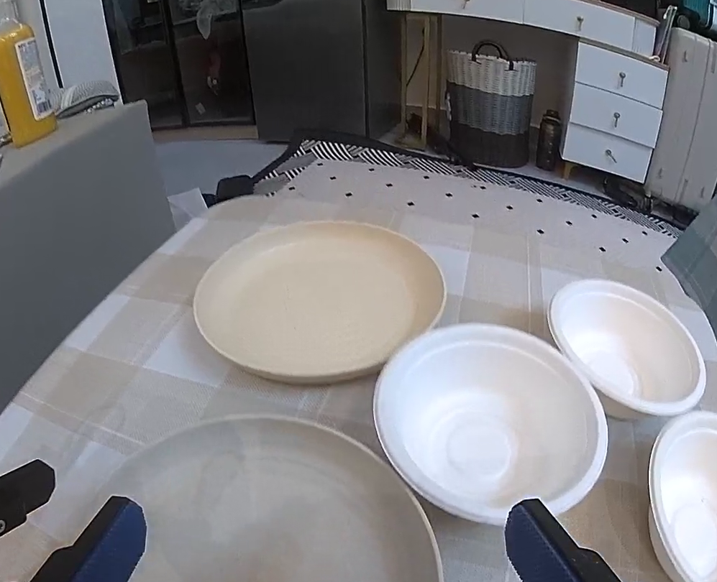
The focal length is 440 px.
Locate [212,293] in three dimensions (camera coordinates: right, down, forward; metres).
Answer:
(-0.135, 0.000, 0.397)

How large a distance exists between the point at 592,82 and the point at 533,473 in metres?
1.757

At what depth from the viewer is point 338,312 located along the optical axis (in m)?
0.389

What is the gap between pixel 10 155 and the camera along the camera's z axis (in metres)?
0.525

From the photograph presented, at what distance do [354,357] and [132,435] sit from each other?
0.183 meters

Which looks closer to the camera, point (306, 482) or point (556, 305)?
point (306, 482)

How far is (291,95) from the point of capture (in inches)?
75.17

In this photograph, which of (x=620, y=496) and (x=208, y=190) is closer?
(x=620, y=496)

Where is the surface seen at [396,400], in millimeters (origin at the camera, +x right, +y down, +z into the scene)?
(24, 67, 263)

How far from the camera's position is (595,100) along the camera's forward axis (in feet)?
4.870

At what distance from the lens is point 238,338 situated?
36.6 cm

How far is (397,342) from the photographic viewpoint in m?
0.355

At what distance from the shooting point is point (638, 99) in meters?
1.399

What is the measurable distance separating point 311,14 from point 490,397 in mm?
1891

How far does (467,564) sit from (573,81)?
1.845m

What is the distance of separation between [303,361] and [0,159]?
614 millimetres

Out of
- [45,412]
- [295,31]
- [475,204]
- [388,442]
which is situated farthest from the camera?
[295,31]

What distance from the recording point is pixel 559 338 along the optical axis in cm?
29.8

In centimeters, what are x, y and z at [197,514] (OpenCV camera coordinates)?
(-9.5, 12.9, 22.1)

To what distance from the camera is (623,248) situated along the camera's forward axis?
4.316 feet

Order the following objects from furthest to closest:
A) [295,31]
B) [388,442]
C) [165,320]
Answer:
[295,31]
[165,320]
[388,442]

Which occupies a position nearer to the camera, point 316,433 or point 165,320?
point 316,433

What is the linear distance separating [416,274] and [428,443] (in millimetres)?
182
